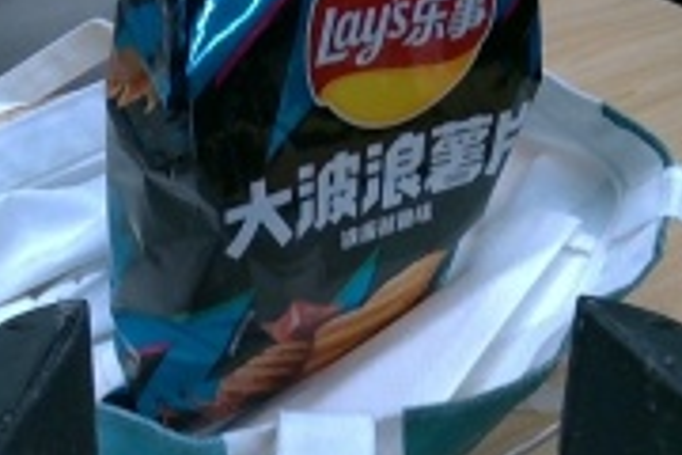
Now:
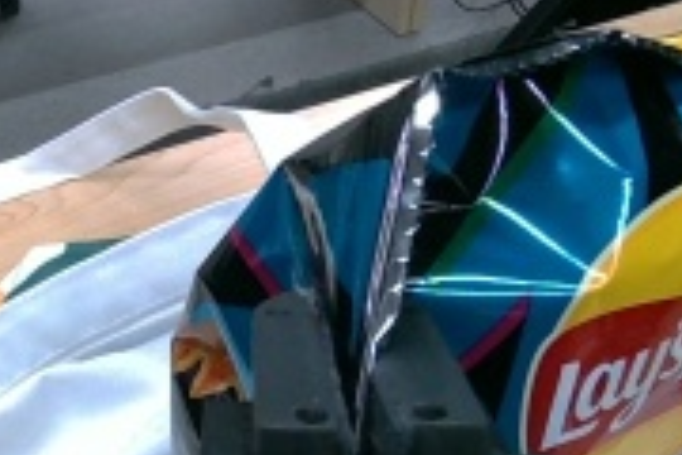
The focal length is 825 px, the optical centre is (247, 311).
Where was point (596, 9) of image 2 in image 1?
hidden
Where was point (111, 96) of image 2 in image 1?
hidden
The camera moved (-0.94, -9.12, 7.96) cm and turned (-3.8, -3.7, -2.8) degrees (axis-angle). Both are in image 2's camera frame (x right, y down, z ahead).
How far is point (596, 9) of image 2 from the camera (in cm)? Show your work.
Match in image 1: hidden, so can't triangulate
Estimated depth ≈ 142.3 cm
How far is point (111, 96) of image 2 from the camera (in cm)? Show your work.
Match in image 1: hidden, so can't triangulate
Estimated depth ≈ 159.8 cm
